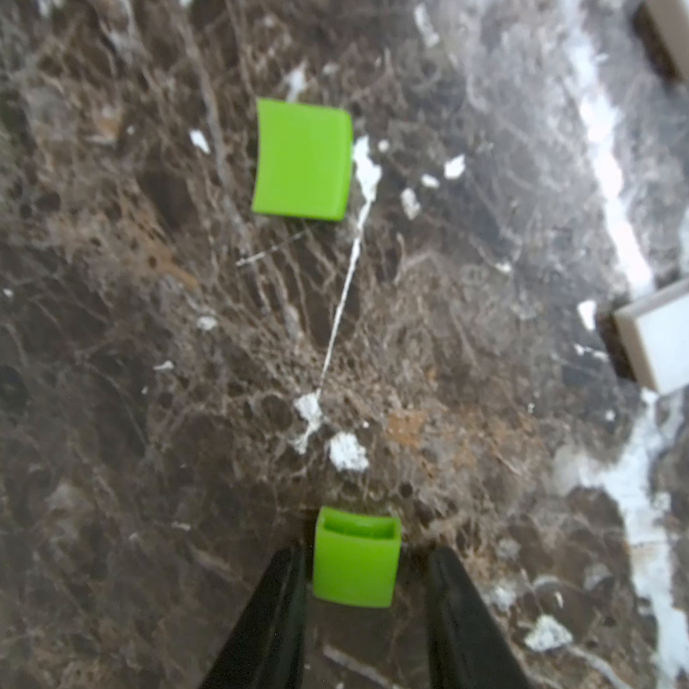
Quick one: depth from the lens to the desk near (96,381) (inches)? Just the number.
3.7
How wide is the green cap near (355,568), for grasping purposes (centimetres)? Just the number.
1.8
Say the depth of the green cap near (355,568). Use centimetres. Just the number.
9.0
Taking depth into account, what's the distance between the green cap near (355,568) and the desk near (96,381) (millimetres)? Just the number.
70
